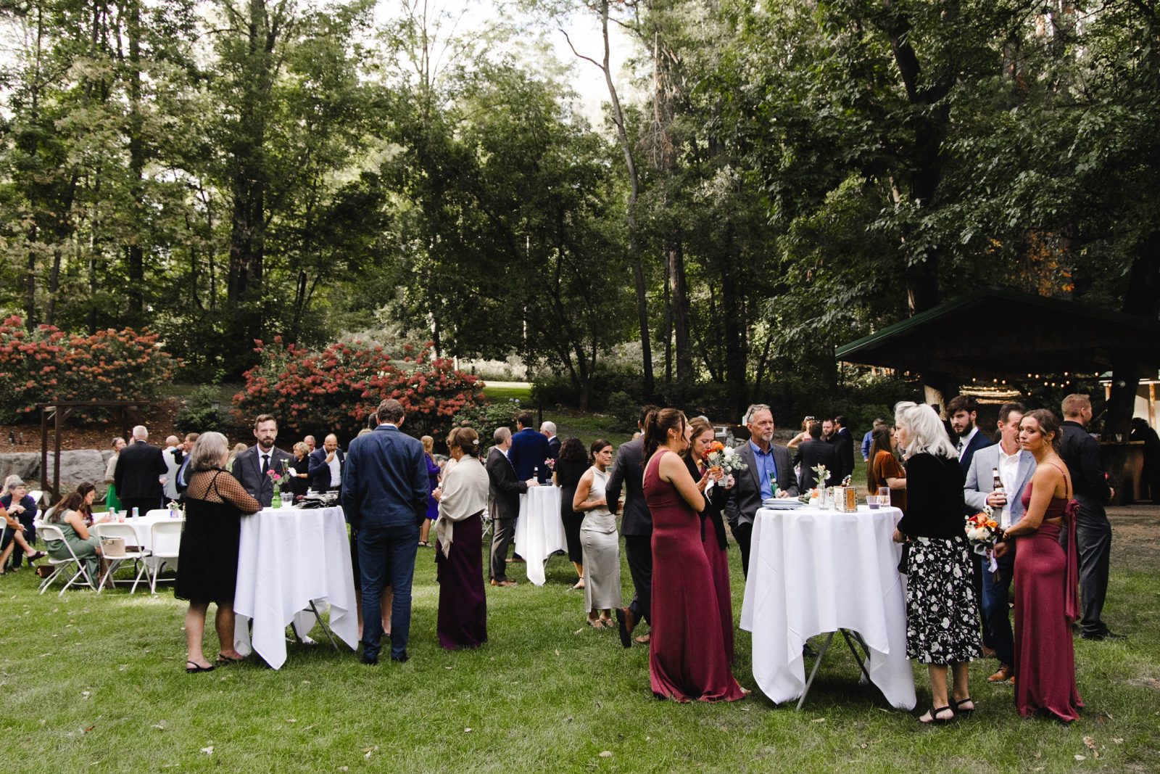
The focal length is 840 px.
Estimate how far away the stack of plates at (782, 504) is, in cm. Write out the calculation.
Endpoints: (762, 503), (803, 503)
Actual size ~ 27.9 cm
Size in the image = 803 - 762 = 41 px
Depth = focal length * actual size / size in the image = 840 * 27.9 / 41 = 571.6 cm
